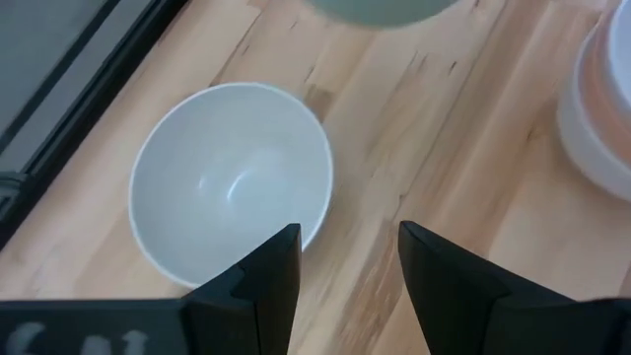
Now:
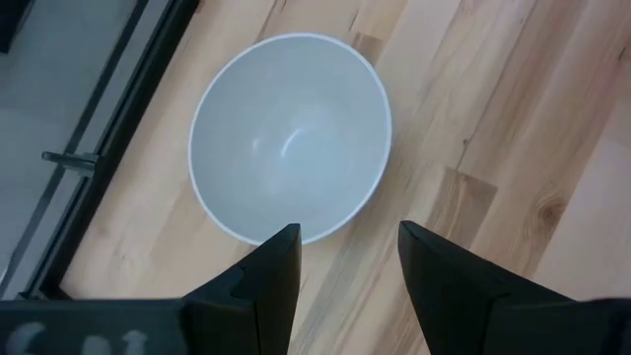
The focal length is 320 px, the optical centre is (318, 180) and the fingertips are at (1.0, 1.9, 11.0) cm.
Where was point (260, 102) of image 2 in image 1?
[210, 143]
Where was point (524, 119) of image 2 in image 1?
[452, 181]
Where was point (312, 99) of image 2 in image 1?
[261, 145]
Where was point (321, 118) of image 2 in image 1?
[269, 164]
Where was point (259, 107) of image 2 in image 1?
[208, 148]
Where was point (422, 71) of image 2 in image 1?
[367, 129]
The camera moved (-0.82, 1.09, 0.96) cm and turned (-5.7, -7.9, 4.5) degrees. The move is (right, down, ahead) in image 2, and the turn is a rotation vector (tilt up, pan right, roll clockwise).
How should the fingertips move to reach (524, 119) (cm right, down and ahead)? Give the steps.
Match in image 1: (452, 181)
Lens distortion: small, but the shift is too small to rely on once the turn is undone
Depth by eye ~ 23.8 cm
Right of the camera ~ 15.5 cm
Down from the camera ~ -4.6 cm
Offset = (right, down, depth) - fingertips = (15.5, -4.6, 23.8) - (1.0, 1.9, 11.0) = (14.5, -6.5, 12.8) cm
Would closing now pinch that exact spot? no
